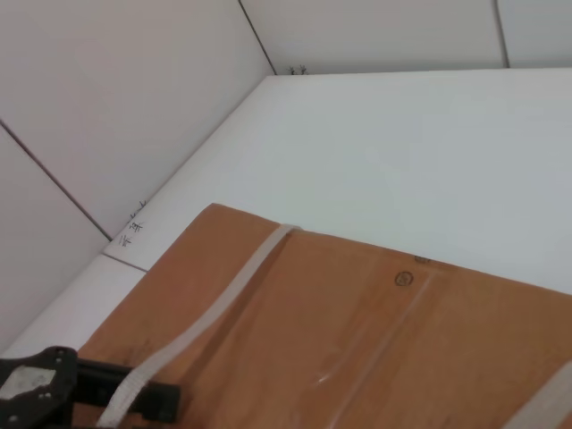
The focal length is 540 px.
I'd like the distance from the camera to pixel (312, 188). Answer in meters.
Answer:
0.668 meters
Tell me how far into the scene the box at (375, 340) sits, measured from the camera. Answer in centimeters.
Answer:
38.2 centimeters
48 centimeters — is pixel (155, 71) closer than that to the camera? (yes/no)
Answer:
No
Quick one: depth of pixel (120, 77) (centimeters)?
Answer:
79.7 centimeters
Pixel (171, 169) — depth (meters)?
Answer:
0.886 meters
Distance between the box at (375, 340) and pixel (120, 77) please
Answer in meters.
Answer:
0.594 meters
